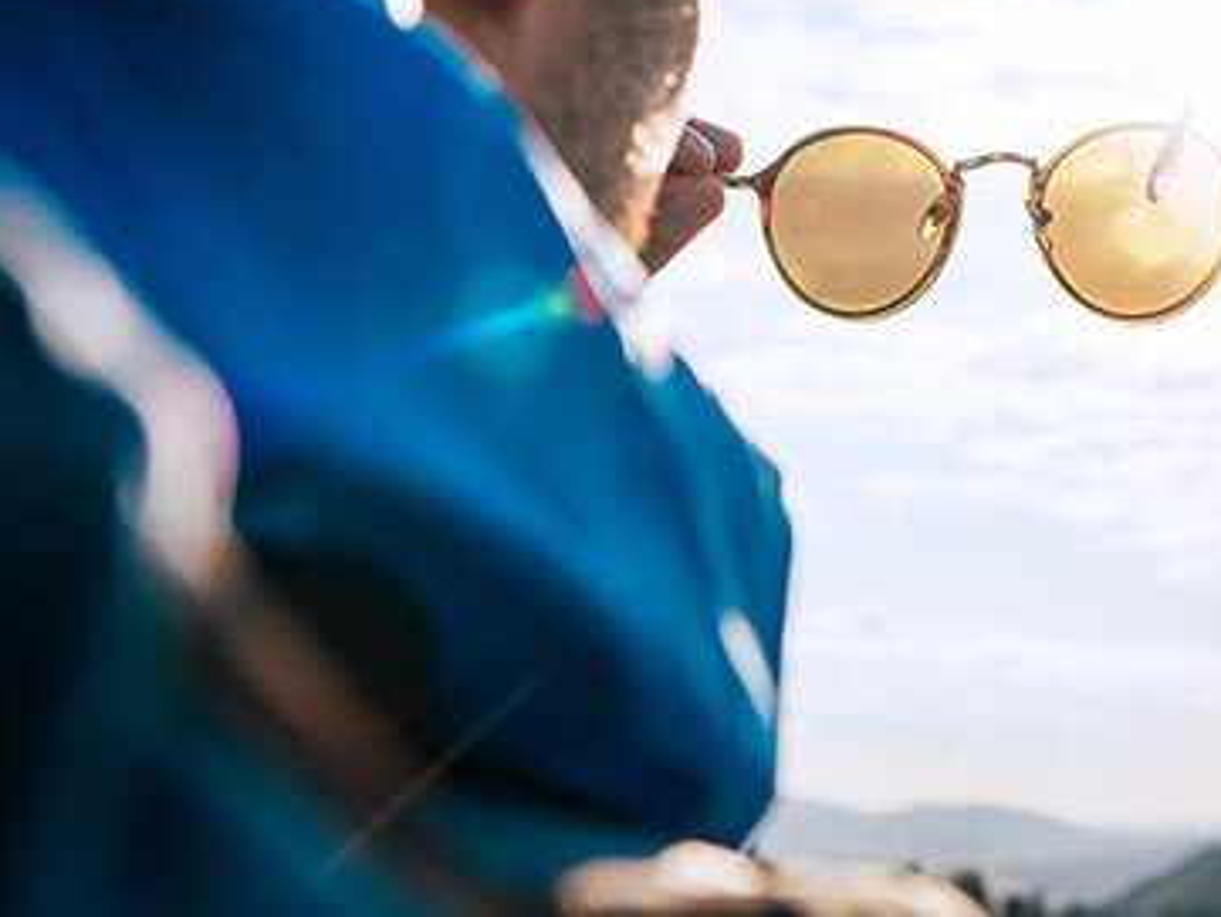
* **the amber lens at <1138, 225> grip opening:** 2 inches
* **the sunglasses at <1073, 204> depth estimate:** 26 inches
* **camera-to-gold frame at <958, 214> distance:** 28 inches
